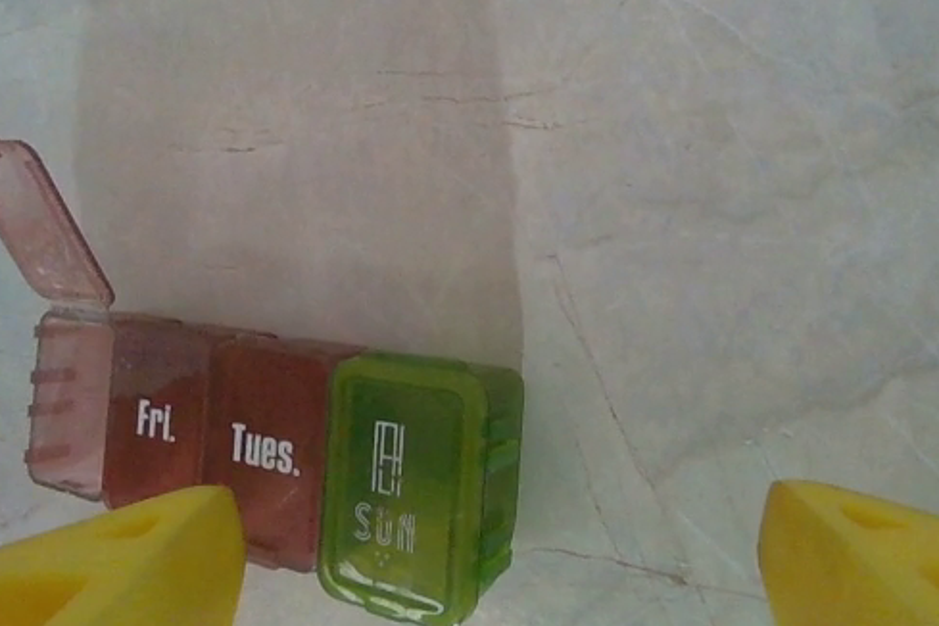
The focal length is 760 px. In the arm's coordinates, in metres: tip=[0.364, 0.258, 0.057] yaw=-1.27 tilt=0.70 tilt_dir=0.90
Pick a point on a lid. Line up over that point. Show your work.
Lid: pixel (14, 189)
Going straight down, the gripper lands at: (600, 465)
Gap right in the image ≈ -0.105 m
Gap up in the image ≈ 0.051 m
Image right, in the arm's axes = (cos(yaw), sin(yaw)) = (cos(-1.27), sin(-1.27)) = (0.296, -0.955)
Image up, in the arm's axes = (-sin(yaw), cos(yaw)) = (0.955, 0.296)
Move = gap right · image right + gap up · image up = -0.105 · (0.296, -0.955) + 0.051 · (0.955, 0.296) = (0.018, 0.115) m
New position = tip + move = (0.364, 0.258) + (0.018, 0.115) = (0.382, 0.373) m
Distance to move = √(0.018² + 0.115²) = 0.116 m
Lined up before the move (within 0.02 m)? 0.116 ≥ 0.02, so no
